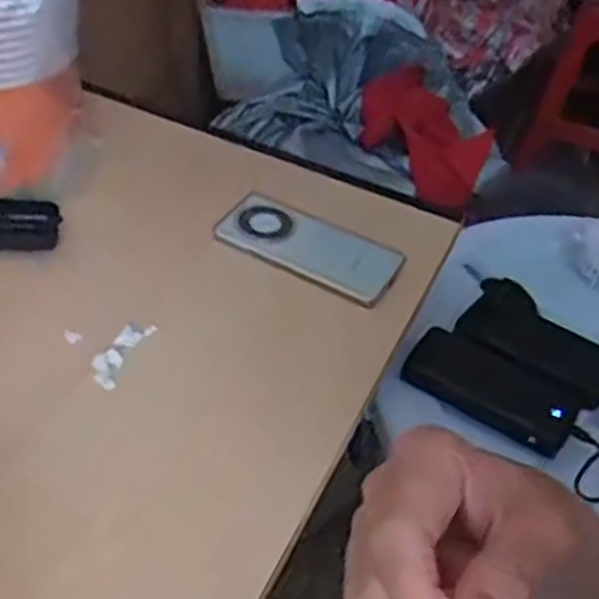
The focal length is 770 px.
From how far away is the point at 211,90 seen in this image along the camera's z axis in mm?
1504

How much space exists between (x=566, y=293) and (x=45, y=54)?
0.627 metres

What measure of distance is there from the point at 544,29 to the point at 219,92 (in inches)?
28.84

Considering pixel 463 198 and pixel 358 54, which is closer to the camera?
pixel 358 54

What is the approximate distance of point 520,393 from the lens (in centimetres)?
73.8

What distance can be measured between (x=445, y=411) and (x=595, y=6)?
5.838ft

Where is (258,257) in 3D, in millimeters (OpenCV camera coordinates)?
(-37, -38, 694)

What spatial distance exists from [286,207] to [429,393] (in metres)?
0.222

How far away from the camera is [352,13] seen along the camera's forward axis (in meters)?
1.247

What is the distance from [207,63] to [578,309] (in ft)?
2.822

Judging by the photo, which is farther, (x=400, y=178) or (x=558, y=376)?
(x=400, y=178)

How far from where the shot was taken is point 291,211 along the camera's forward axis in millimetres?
738

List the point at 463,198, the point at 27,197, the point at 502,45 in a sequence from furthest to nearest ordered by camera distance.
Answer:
the point at 502,45 → the point at 463,198 → the point at 27,197

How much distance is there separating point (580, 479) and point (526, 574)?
450 mm

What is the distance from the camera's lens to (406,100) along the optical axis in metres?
1.299

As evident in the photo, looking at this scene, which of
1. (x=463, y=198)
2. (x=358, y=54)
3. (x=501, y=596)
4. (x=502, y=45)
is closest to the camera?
(x=501, y=596)

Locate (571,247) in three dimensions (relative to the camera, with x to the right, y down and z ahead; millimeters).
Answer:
(321, -61, 934)

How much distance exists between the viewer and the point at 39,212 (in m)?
0.666

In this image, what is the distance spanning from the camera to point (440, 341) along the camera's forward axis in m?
0.765

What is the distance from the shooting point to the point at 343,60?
4.239 ft

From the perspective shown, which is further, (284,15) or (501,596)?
(284,15)

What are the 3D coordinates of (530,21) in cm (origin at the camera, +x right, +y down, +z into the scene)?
(48.0, -57.9, 166.2)

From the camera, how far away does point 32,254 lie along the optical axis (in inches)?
25.76
